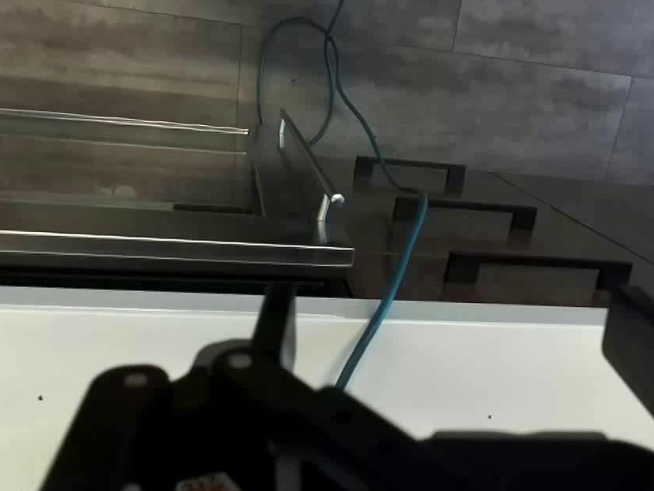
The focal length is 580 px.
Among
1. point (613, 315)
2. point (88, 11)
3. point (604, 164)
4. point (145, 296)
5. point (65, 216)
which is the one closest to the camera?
point (613, 315)

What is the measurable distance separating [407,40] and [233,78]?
22.01 inches

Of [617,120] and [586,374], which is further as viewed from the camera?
[617,120]

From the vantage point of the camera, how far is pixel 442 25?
1.814m

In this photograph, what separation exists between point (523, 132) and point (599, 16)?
0.430 metres

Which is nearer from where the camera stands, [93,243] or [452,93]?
[93,243]

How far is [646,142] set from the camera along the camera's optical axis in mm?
2046

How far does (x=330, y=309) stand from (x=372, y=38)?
1487 millimetres

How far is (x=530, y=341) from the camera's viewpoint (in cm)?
51.3

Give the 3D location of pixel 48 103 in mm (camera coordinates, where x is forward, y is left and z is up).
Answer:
(1707, 814, 415)

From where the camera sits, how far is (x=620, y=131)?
6.624 ft

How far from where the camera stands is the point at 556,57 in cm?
189.9

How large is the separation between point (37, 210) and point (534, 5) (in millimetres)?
1766

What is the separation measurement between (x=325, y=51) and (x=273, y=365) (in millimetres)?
1771

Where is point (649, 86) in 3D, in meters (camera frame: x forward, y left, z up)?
(1.975, -1.118, 0.552)

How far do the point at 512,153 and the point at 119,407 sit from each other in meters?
2.042

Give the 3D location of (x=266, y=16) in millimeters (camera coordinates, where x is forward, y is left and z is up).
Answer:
(1718, 178, 679)

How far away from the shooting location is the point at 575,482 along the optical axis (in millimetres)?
85

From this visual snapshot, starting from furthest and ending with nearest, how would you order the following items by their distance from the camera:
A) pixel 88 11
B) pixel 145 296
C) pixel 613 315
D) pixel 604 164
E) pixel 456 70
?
1. pixel 604 164
2. pixel 456 70
3. pixel 88 11
4. pixel 145 296
5. pixel 613 315

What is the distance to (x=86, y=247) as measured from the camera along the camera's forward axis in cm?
47.4

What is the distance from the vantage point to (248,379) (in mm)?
109

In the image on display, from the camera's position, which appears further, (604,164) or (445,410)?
(604,164)

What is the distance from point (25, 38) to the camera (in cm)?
164.6
